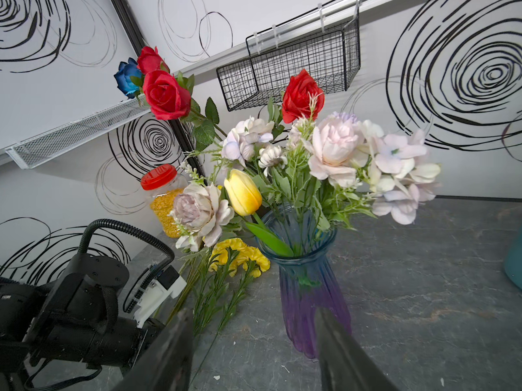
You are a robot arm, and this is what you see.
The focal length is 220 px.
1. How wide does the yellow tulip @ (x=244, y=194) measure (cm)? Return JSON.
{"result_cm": 2.9}
